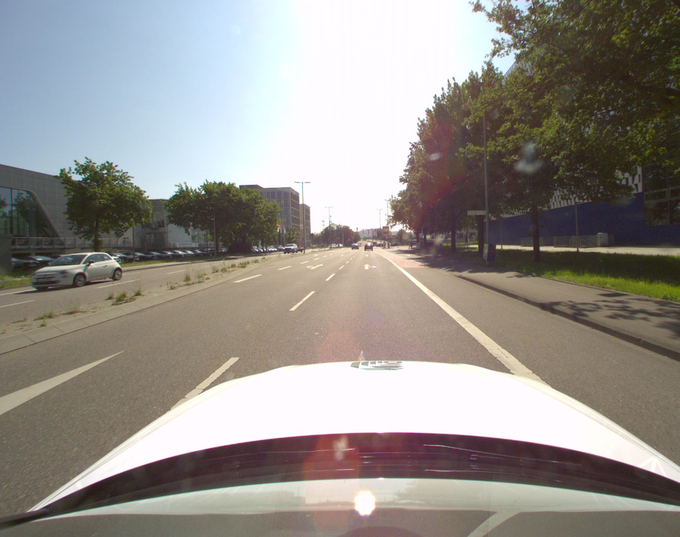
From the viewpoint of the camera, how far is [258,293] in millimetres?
10334

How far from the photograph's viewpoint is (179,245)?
69.2m

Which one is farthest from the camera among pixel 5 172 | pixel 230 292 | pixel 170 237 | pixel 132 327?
pixel 170 237

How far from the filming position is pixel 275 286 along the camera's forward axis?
39.0 ft

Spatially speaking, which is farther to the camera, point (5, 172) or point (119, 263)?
point (5, 172)

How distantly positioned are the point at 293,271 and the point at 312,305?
10.00m

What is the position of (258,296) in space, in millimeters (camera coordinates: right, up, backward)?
(-2319, -783, -9693)

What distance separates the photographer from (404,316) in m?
6.59

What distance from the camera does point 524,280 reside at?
34.3ft

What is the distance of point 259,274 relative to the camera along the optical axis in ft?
55.3

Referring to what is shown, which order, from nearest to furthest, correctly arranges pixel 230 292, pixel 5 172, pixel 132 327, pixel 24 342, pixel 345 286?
pixel 24 342 → pixel 132 327 → pixel 230 292 → pixel 345 286 → pixel 5 172

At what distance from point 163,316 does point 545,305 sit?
8374 mm

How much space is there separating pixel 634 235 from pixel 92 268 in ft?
131

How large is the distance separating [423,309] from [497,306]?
1.74 meters

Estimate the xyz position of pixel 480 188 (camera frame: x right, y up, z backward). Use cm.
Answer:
(926, 518, -1946)

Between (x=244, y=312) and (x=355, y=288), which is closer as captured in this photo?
(x=244, y=312)

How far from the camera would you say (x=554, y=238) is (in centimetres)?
3871

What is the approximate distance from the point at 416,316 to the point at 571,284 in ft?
19.0

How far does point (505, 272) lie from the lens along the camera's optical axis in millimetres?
13106

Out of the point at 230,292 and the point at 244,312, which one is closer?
the point at 244,312

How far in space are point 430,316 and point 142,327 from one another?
553 cm

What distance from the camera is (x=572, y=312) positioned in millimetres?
5768

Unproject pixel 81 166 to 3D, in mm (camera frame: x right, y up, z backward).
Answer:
(-21284, 8533, -28062)
